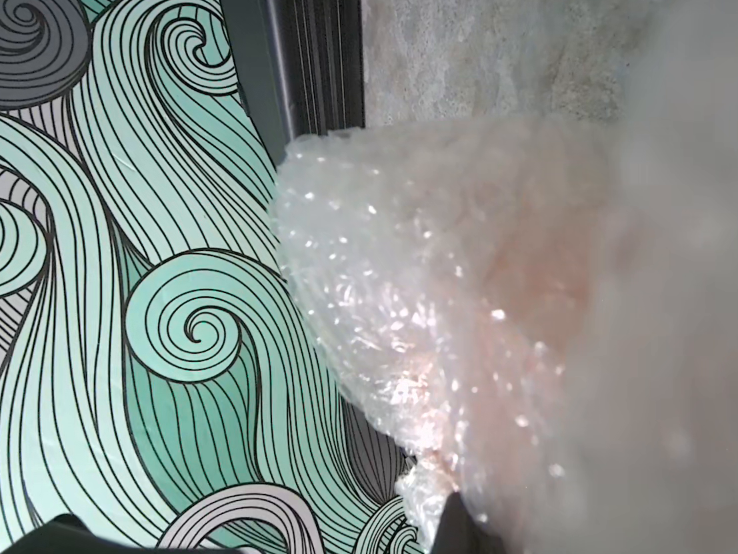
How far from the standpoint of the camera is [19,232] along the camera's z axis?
535mm

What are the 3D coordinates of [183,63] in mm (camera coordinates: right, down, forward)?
(-198, -223, 551)

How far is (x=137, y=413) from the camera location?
1.925 ft

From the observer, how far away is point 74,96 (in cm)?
53.1

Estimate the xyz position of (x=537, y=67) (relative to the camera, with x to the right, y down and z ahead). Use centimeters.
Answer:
(6.8, -7.9, 16.9)

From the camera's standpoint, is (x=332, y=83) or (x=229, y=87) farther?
(x=229, y=87)

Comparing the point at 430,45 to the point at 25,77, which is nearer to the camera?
the point at 430,45

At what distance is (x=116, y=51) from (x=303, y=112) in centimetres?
29.6

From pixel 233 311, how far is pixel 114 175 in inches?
7.19

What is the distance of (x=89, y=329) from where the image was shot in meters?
0.563

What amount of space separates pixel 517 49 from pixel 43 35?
0.519m

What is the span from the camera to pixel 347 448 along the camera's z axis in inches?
26.18

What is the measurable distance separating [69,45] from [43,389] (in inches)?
12.97

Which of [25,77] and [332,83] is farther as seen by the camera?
[25,77]

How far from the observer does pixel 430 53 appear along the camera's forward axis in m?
0.240

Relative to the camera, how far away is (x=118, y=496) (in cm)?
59.1

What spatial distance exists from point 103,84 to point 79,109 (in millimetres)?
34

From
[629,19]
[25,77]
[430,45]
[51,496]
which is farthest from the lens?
[51,496]

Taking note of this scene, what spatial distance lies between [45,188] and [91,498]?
316mm

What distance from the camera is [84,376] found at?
0.567 metres

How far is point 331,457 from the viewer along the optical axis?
0.661 metres

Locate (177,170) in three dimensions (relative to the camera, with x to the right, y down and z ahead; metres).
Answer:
(-0.208, -0.113, 0.565)

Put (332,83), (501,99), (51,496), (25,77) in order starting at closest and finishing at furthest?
1. (501,99)
2. (332,83)
3. (25,77)
4. (51,496)
